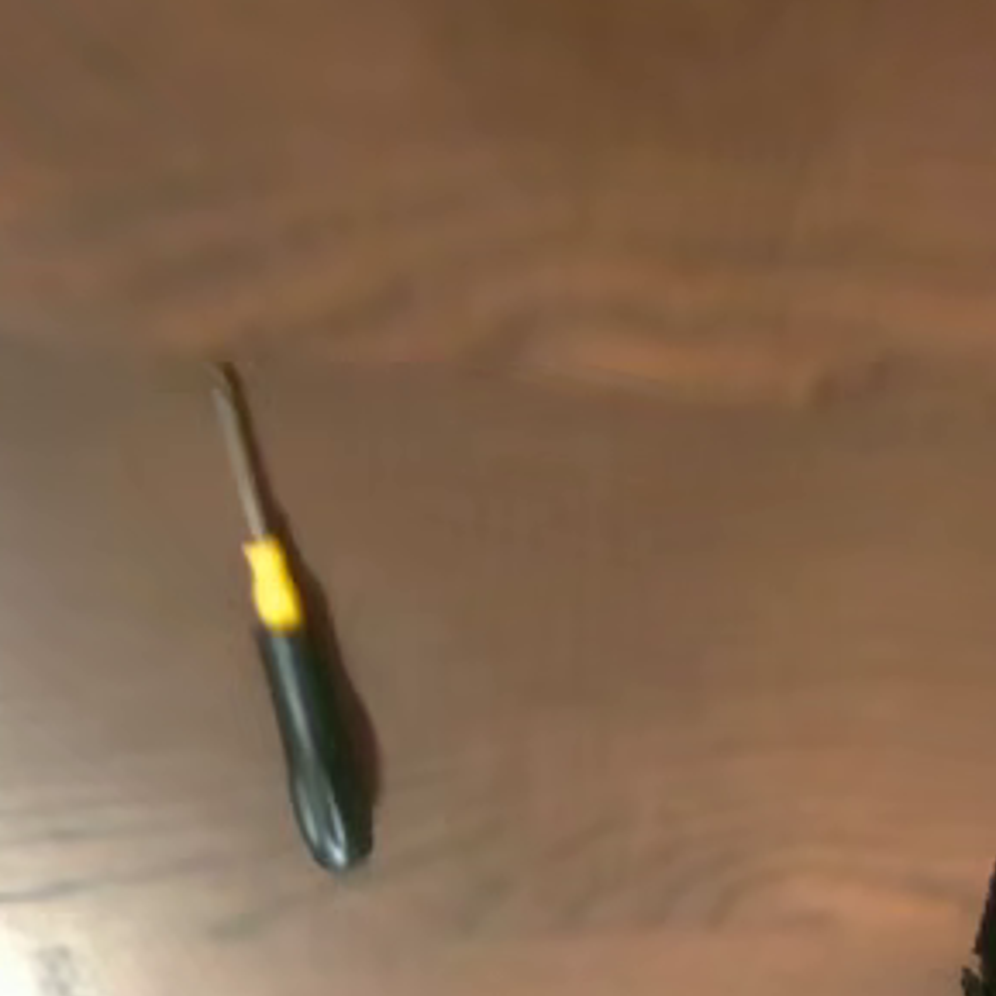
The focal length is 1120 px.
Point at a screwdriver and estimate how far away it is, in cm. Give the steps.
Location: (311, 725)
Edges: (237, 377), (342, 869)
Span in pixels = sqrt((342 - 237)**2 + (869 - 377)**2) = 503 px
True span ~ 14.5 cm
Distance = focal length * true span / span in pixels = 1120 * 14.5 / 503 = 32.3 cm
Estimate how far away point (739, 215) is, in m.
0.340
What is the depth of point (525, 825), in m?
0.356
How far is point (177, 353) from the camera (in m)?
0.312
